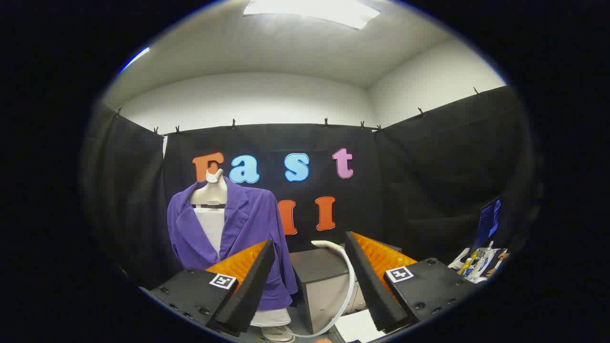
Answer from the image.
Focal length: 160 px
Say how far the grey box at (319, 281) is from pixel (287, 99).
=> approx. 231.2 centimeters
distance camera the curved white hose at (350, 281)
=> approx. 51.3 centimeters
Verify: the grey box at (319, 281) has smaller depth from the camera than pixel (287, 99).
=> yes
Checking: how far is pixel (368, 138) from my camera right now?
=> approx. 151.9 centimeters
Depth of the mannequin at (209, 193) from the viewer?
=> approx. 48.3 centimeters
Please report the distance between the lens and the purple jacket at (252, 224).
=> approx. 48.0 centimeters
Could you check if pixel (338, 130) is closer to the camera than 200 centimeters?
=> yes
